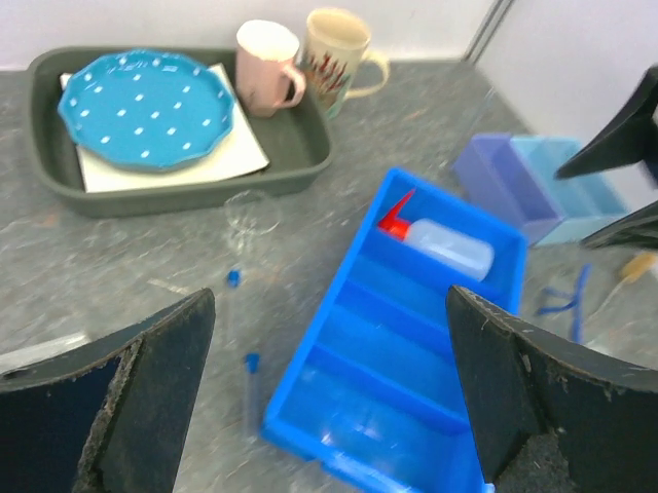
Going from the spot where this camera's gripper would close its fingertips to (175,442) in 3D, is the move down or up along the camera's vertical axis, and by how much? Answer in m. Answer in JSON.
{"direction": "down", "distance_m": 0.036}

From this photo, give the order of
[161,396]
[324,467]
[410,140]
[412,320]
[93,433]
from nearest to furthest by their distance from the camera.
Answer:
[93,433] → [161,396] → [324,467] → [412,320] → [410,140]

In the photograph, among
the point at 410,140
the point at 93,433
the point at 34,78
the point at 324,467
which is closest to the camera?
the point at 93,433

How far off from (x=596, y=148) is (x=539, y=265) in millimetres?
259

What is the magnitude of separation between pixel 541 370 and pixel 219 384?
1.221 feet

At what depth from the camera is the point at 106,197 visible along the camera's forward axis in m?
0.408

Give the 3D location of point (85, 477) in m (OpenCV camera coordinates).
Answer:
(-0.046, 0.043, 0.074)

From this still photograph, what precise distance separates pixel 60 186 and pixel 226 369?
0.249 metres

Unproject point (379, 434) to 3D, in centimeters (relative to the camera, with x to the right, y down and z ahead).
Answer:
(4.6, 19.1, 41.0)

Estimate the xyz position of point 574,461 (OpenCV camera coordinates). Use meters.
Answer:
(0.043, 0.038, 0.072)

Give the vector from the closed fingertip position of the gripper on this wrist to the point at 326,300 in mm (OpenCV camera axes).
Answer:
(-6, 31, 237)

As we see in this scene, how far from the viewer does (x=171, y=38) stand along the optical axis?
615 mm

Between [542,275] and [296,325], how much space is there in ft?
1.262

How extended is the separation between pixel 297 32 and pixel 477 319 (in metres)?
0.716

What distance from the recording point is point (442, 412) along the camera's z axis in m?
0.382

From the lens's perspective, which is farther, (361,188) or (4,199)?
(361,188)

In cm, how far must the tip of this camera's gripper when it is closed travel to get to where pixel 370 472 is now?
23.3

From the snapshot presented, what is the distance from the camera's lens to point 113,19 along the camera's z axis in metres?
0.558

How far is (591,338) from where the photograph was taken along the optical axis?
56.0cm

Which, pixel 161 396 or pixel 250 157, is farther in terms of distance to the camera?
pixel 250 157

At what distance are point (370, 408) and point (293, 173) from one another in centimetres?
28.5

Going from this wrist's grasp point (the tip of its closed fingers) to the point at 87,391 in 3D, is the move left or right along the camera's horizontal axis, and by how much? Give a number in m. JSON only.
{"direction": "left", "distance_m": 0.044}

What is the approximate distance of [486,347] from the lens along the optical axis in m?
0.111

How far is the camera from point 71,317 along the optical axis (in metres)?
0.397

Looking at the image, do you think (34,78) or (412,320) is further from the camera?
(34,78)

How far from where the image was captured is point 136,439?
0.091 m

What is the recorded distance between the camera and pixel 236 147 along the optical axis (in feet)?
1.720
